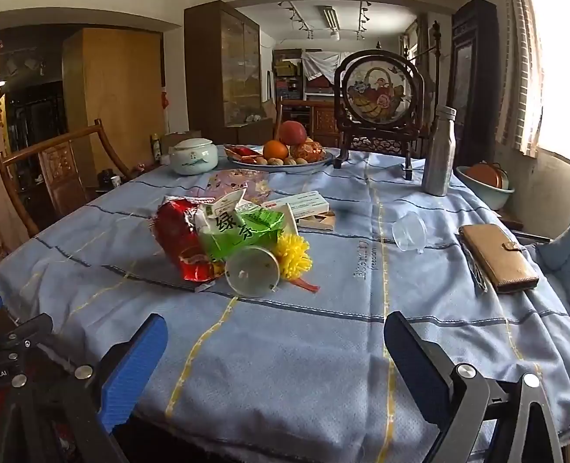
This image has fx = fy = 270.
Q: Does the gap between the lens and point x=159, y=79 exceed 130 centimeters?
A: yep
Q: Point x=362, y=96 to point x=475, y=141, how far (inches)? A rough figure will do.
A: 51 inches
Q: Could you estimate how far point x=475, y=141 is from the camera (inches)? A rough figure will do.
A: 54 inches
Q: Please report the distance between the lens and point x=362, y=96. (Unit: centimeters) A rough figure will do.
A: 65 centimeters
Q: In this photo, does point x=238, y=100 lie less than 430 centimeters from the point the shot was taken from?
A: yep
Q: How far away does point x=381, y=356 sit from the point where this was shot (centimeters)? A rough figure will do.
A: 21 centimeters
